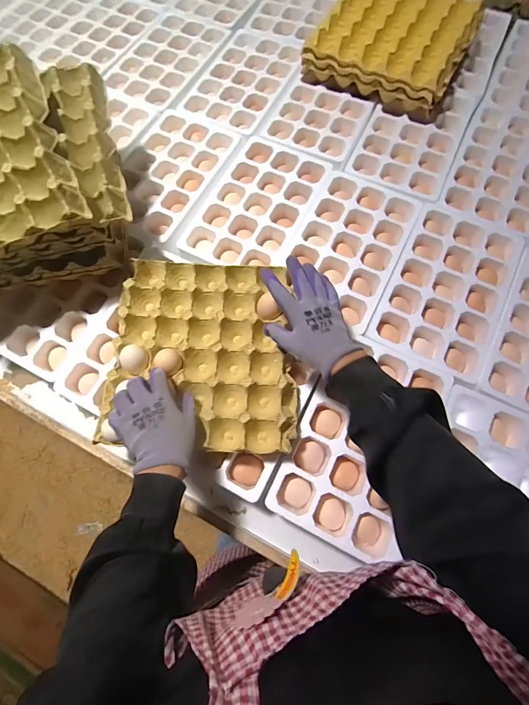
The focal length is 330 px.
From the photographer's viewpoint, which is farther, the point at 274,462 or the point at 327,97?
the point at 327,97

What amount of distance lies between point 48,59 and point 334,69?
0.689 metres

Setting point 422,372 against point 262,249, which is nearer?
point 422,372

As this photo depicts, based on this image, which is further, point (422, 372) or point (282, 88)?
point (282, 88)

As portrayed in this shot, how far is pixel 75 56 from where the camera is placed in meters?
0.798

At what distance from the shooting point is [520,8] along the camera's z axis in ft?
5.812

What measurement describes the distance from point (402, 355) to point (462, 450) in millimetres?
205

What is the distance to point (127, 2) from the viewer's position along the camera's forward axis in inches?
34.40

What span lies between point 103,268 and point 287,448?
423 millimetres

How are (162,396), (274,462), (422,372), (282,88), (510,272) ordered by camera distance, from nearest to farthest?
(162,396) → (274,462) → (422,372) → (510,272) → (282,88)

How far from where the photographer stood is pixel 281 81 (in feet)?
2.457

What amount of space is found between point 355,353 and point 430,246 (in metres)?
0.355

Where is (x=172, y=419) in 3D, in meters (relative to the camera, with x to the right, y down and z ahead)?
(-0.114, 0.083, 0.408)

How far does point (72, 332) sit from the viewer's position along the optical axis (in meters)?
0.581

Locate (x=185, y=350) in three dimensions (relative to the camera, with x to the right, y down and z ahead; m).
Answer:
(-0.119, -0.003, 0.499)

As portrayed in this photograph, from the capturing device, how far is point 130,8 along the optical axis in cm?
86.7

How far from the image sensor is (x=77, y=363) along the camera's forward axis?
1.783 feet

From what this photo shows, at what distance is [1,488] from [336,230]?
1.599 metres

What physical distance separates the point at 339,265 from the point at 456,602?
0.487 m

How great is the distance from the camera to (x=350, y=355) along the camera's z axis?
1.278ft

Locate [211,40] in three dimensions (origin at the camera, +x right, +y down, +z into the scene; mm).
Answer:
(-129, -762, 807)

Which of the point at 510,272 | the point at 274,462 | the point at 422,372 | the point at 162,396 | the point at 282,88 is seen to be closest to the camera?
the point at 162,396

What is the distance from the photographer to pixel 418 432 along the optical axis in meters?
0.333
